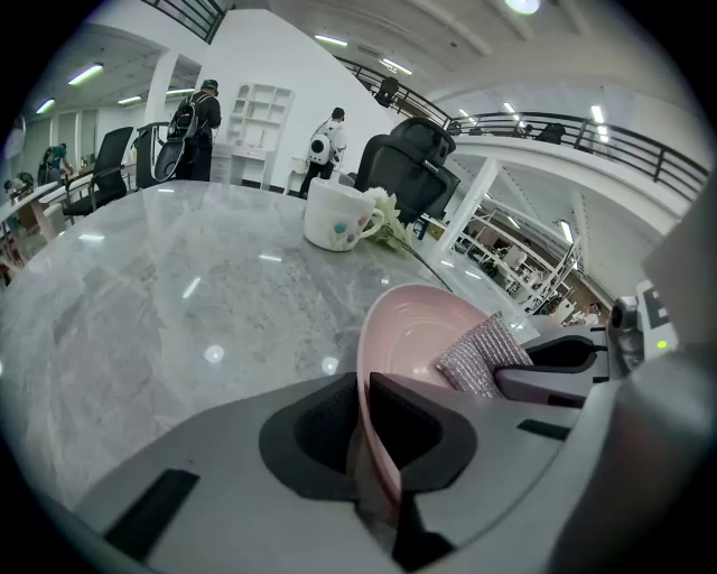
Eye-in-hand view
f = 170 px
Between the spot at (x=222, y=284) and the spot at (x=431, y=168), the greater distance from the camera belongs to the spot at (x=431, y=168).
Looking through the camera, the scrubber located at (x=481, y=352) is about 13.8 cm away.
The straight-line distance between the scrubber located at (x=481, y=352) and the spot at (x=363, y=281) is 15.8 cm.
